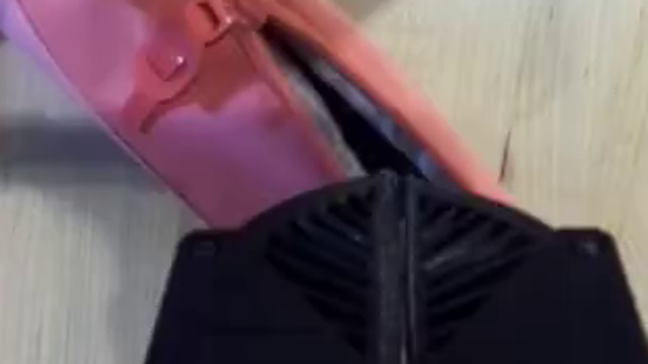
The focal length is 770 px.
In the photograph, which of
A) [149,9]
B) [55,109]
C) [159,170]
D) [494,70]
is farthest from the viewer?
[494,70]

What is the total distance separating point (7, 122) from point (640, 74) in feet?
0.886

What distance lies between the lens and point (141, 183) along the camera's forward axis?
304 millimetres

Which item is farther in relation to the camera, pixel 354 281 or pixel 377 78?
pixel 377 78

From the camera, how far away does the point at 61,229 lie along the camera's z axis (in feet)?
0.984

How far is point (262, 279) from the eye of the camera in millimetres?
156

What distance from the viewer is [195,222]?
31.1cm

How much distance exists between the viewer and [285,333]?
144mm

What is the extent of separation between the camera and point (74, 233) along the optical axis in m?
0.301

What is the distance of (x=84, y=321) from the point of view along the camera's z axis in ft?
1.005

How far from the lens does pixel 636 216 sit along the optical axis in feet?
1.160

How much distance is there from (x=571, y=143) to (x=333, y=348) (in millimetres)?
234

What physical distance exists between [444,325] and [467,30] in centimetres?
20.4

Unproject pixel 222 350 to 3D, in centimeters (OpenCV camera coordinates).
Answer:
(-1.8, 3.0, 14.3)

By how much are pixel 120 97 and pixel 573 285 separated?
15.6 cm

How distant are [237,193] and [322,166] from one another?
0.032 m

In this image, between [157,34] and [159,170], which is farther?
[159,170]

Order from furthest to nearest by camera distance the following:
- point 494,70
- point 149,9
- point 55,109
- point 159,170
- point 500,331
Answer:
1. point 494,70
2. point 55,109
3. point 159,170
4. point 149,9
5. point 500,331

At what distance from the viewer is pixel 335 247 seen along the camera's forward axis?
162 mm

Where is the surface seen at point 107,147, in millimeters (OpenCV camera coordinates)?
(-82, -14, 299)

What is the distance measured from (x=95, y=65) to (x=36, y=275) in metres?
0.098

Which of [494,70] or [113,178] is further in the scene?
[494,70]

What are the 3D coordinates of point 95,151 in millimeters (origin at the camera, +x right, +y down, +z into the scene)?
(-86, -12, 298)
